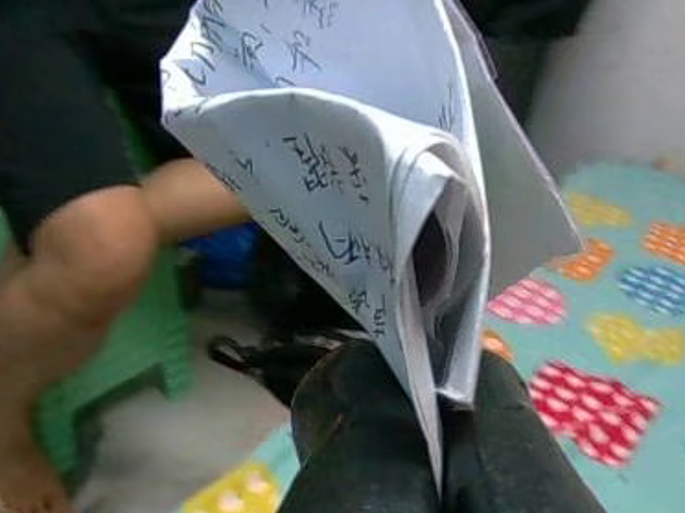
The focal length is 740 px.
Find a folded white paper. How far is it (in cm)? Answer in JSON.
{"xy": [339, 116], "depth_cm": 8.5}
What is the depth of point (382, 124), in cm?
7.9
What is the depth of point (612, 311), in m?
0.917
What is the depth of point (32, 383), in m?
0.855
